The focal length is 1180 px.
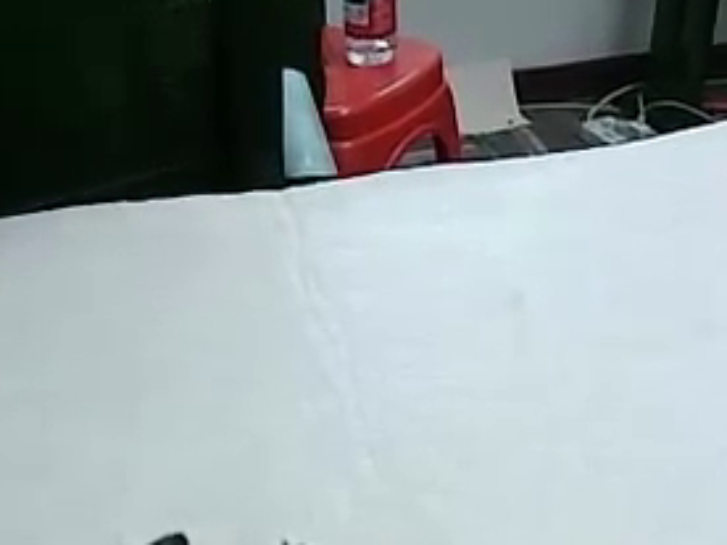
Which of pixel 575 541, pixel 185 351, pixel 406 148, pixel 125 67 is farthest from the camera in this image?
pixel 406 148

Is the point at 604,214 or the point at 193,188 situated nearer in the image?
the point at 604,214

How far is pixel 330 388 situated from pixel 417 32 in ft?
6.182

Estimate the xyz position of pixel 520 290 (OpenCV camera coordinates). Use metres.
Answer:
(0.052, 0.006, 0.404)

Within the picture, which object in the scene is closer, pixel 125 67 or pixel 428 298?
pixel 428 298

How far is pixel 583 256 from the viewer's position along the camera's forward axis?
1.383 feet

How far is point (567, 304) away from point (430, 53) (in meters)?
1.093

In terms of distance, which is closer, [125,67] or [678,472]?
[678,472]

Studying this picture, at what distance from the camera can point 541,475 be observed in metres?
0.322

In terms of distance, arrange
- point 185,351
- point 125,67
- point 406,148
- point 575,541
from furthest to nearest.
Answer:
point 406,148
point 125,67
point 185,351
point 575,541

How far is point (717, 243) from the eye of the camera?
0.426 meters

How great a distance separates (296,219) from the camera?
1.477ft

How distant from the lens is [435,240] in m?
0.433

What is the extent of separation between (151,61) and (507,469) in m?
0.347

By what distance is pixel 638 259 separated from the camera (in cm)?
41.9

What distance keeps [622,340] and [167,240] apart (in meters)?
0.169

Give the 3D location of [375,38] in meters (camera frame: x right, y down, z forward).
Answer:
(0.012, -0.264, 1.395)

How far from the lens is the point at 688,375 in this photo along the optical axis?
361 millimetres

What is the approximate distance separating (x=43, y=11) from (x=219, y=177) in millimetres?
147

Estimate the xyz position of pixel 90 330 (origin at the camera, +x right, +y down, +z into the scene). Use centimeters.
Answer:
(-9.1, 1.9, 39.0)

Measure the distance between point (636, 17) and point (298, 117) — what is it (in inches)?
67.83

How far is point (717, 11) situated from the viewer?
2.134 meters

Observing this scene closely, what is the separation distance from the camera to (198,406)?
1.158 ft
